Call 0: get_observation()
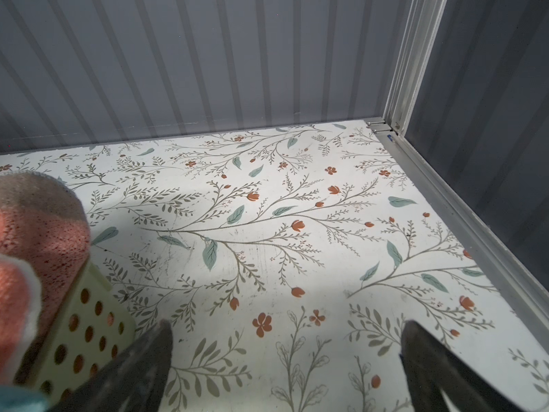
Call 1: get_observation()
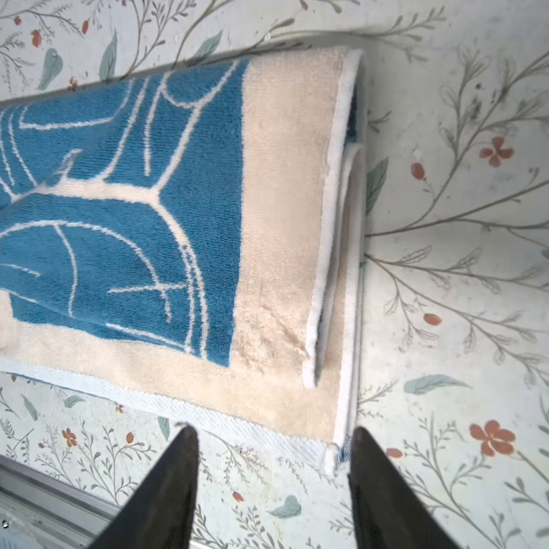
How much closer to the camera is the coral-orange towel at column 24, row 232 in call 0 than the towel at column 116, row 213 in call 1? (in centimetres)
6
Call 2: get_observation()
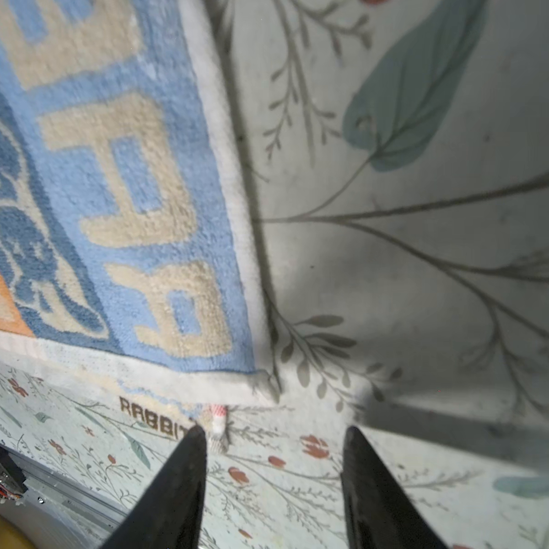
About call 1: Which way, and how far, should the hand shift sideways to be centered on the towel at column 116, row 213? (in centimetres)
left: 9
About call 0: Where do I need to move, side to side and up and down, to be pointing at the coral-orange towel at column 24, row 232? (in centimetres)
left: 13 and up: 2
